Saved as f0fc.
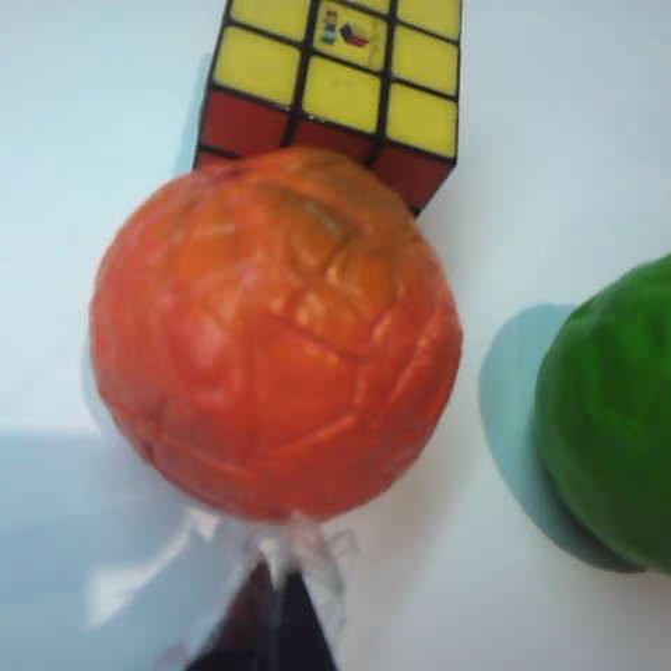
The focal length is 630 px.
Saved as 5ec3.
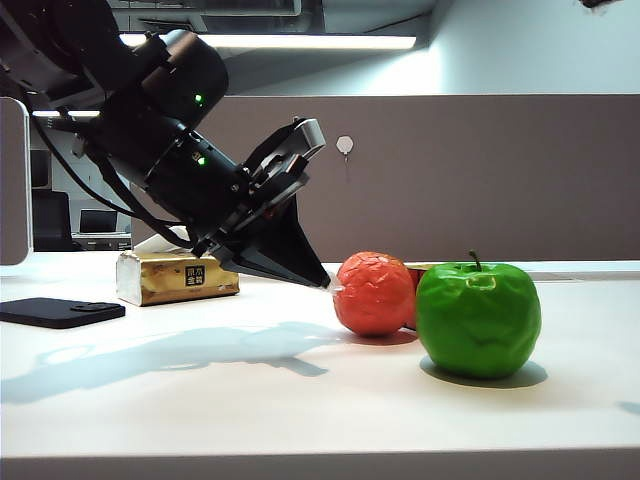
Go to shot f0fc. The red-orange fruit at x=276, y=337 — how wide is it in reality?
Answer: 66 mm
